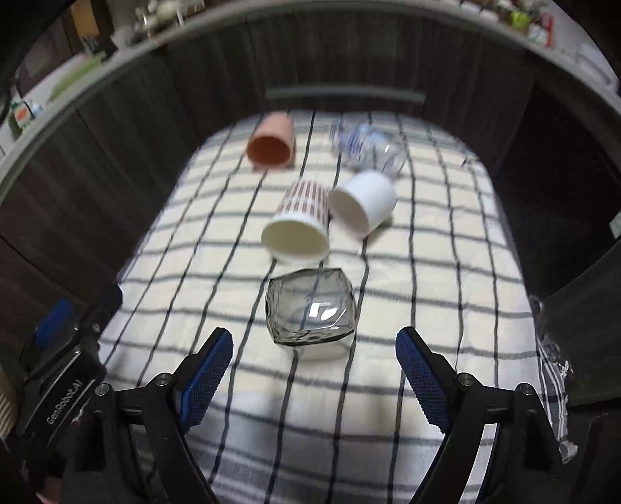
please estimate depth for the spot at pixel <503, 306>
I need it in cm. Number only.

22.9

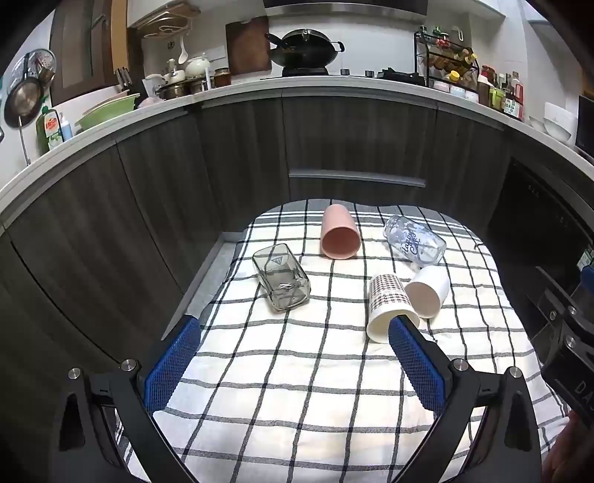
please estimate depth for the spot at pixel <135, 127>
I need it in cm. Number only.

49.4

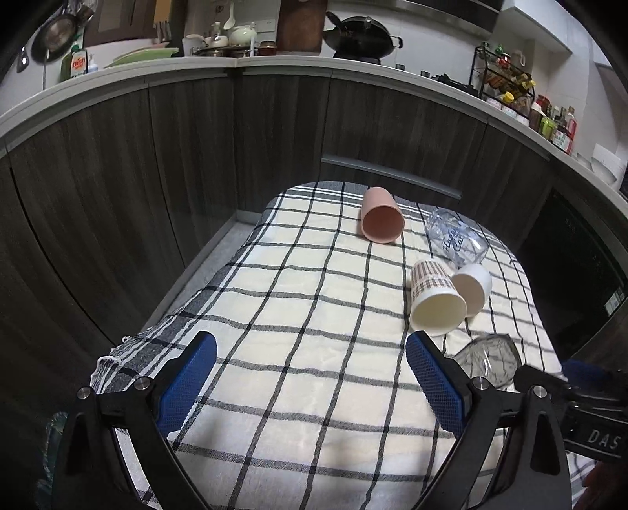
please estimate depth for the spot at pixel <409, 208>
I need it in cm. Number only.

52.1

